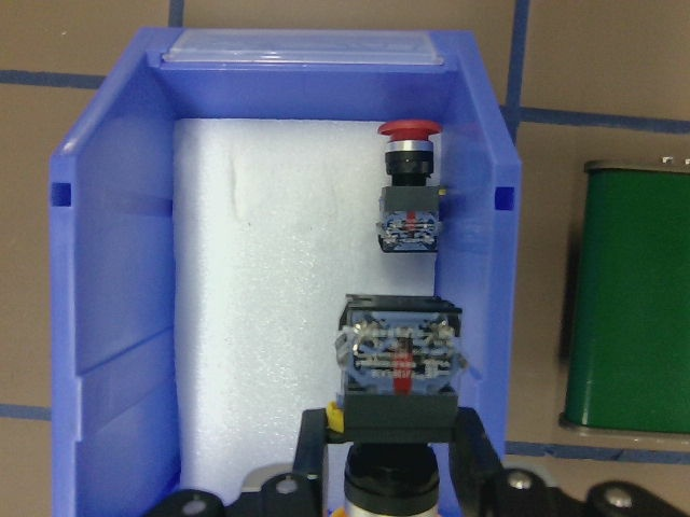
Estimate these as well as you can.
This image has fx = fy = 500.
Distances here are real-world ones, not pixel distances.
Q1. Please compute the straight-line distance between point <192, 111> and point <63, 153>.
A1. 11.5 cm

Q2. What depth does the camera see point <515, 408> at?
A2. 36.5 cm

Q3. Need depth of point <391, 241> from the camera.
A3. 30.1 cm

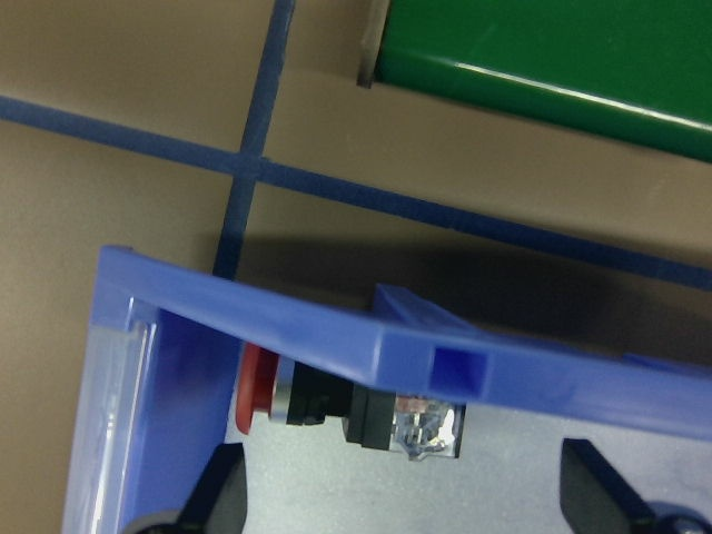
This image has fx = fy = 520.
Q4. Please compute the straight-line distance between point <105, 241> and point <59, 244>.
A4. 2.0 cm

Q5. What depth does the camera see point <442, 357> at?
A5. 9.7 cm

Q6. Need depth of point <307, 393> from the camera.
A6. 18.0 cm

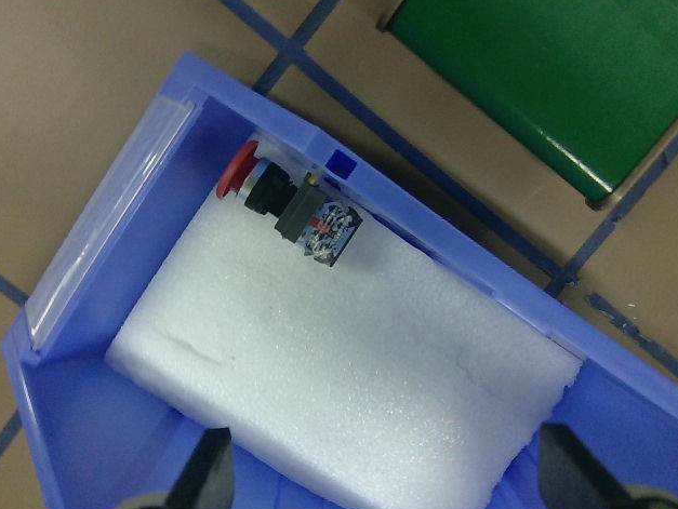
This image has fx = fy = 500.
Q7. Please compute the straight-line distance between point <306, 132> and point <224, 220>.
A7. 12.8 cm

Q8. What depth does the camera see point <45, 171> at?
A8. 33.0 cm

Q9. Need depth of point <393, 497> from the camera.
A9. 32.2 cm

